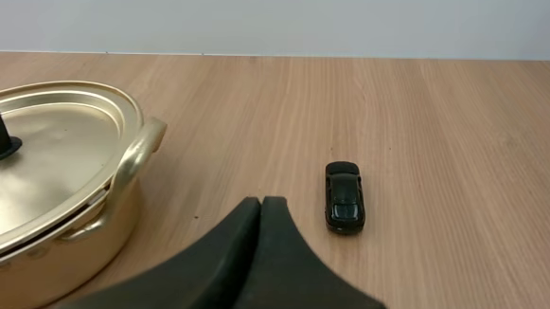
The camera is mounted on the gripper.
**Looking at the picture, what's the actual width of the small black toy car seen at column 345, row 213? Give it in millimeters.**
26 millimeters

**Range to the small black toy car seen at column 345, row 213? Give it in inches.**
That's 9.9 inches.

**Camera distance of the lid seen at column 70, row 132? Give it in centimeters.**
Roughly 25.1 centimeters.

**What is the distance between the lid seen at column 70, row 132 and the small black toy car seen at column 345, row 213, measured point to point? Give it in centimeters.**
About 19.8 centimeters apart.

